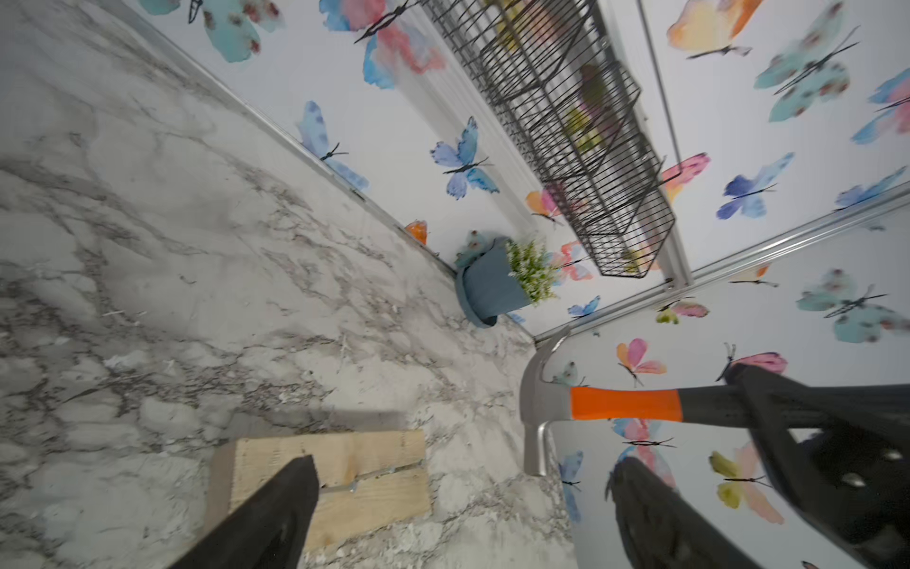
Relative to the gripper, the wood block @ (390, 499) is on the left.
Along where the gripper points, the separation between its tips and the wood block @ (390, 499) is 5.2 inches.
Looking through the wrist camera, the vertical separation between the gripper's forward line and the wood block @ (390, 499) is 9.0 inches down.
